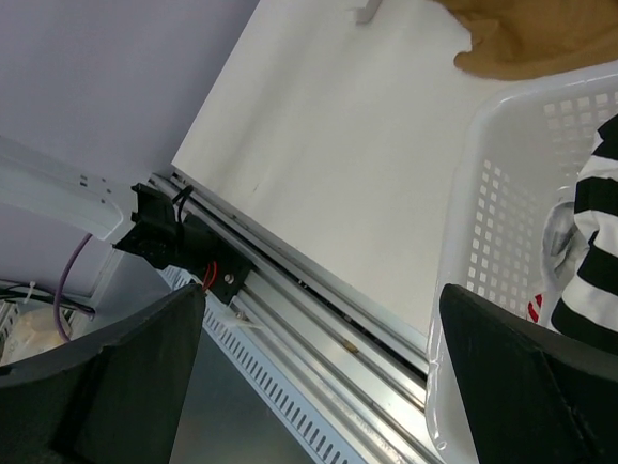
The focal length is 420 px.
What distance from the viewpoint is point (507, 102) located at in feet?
0.968

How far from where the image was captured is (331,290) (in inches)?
18.83

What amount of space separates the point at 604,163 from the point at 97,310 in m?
0.860

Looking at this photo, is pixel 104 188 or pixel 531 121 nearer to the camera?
pixel 531 121

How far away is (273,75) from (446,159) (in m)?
0.379

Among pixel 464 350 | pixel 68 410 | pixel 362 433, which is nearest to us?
pixel 68 410

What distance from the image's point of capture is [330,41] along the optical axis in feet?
2.052

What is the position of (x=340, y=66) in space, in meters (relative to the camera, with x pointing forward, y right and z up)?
(0.591, 0.045, 0.233)

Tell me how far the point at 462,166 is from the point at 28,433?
29.4 centimetres

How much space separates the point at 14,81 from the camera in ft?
2.200

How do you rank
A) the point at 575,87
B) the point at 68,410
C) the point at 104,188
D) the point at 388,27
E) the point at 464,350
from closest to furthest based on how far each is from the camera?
1. the point at 68,410
2. the point at 464,350
3. the point at 575,87
4. the point at 104,188
5. the point at 388,27

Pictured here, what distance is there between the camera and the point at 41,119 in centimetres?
71.2

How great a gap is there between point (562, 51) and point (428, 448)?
371 millimetres

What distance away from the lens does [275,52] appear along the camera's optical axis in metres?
0.713

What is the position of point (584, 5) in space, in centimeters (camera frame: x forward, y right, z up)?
(35.9, 24.3, 20.0)

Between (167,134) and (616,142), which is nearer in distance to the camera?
(616,142)

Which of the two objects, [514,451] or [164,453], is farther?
[164,453]

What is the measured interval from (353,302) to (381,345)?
59mm

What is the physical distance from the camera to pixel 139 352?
0.324 feet

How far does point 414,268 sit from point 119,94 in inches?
25.10

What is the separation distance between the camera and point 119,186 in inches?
20.78

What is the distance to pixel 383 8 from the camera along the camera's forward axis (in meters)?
0.572

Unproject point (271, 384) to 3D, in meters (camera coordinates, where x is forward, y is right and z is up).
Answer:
(0.487, -0.044, -0.178)
